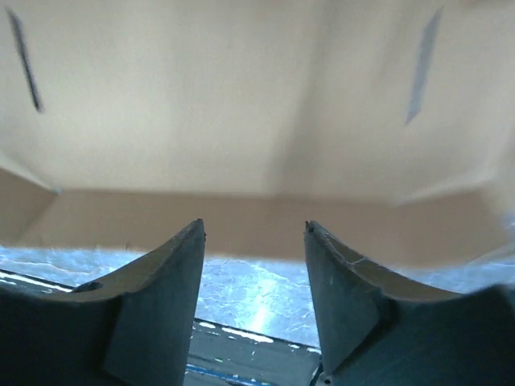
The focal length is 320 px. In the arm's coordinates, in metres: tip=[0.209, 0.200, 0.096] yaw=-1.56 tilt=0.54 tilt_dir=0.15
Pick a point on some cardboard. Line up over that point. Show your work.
Cardboard: pixel (256, 118)
Spot straight below the gripper: (263, 177)
Offset right in the image ≈ -0.006 m
Offset up in the image ≈ 0.042 m
Image right, in the arm's axes = (cos(yaw), sin(yaw)) = (cos(-1.56), sin(-1.56)) = (0.011, -1.000)
Image up, in the arm's axes = (-sin(yaw), cos(yaw)) = (1.000, 0.011)
Move = offset right × image right + offset up × image up = -0.006 × (0.011, -1.000) + 0.042 × (1.000, 0.011) = (0.042, 0.006) m
Goal = tip + move = (0.209, 0.200) + (0.042, 0.006) = (0.251, 0.206) m
Distance to move = √(0.042² + 0.006²) = 0.042 m
Already lined up (within 0.02 m)? 0.042 ≥ 0.02, so no
